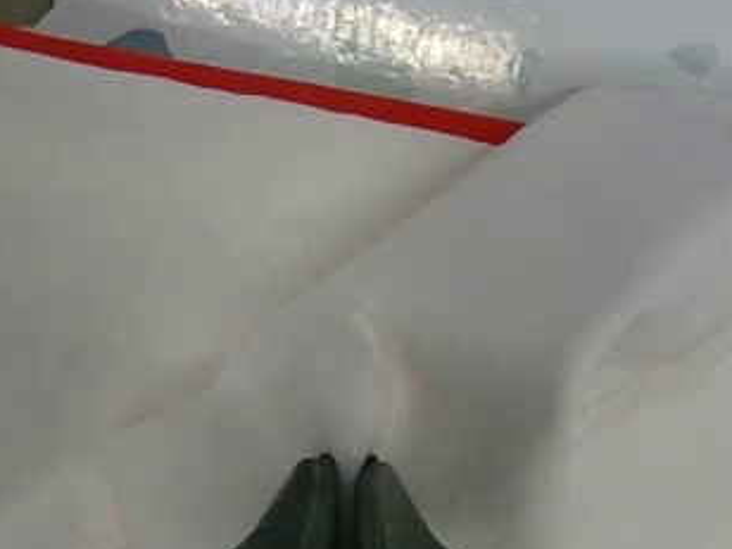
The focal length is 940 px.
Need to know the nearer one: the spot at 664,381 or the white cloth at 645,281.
the white cloth at 645,281
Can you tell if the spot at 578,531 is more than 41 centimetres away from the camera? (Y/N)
N
